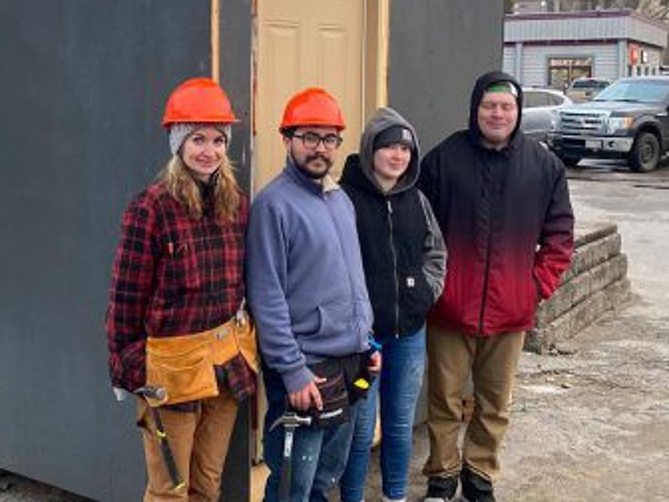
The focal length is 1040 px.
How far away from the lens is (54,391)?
4346mm

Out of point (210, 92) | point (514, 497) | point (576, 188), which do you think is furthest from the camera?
point (576, 188)

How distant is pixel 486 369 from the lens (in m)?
4.67

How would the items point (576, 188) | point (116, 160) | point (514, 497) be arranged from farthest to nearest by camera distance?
point (576, 188) > point (514, 497) > point (116, 160)

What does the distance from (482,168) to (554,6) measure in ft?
217

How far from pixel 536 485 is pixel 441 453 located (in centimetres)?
68

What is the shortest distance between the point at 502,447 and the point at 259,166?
231 centimetres

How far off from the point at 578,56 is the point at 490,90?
44239 mm

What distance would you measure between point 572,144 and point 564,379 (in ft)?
47.2

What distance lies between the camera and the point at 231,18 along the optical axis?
12.4ft

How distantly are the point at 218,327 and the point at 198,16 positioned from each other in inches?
44.8

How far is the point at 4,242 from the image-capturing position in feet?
14.5

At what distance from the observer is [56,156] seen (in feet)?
13.8

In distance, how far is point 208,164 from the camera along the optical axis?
335cm

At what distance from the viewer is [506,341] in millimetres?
4596

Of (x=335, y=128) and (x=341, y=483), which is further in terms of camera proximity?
(x=341, y=483)

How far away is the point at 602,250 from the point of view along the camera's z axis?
342 inches

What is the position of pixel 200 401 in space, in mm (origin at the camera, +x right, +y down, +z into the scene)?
(-449, 499, 3467)

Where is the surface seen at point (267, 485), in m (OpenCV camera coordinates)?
(-0.24, 0.83, 3.76)

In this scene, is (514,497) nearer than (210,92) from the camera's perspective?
No

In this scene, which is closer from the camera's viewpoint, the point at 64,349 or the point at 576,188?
the point at 64,349

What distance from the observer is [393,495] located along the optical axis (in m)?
4.37

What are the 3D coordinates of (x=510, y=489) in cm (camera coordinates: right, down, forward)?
(81, 111, 511)
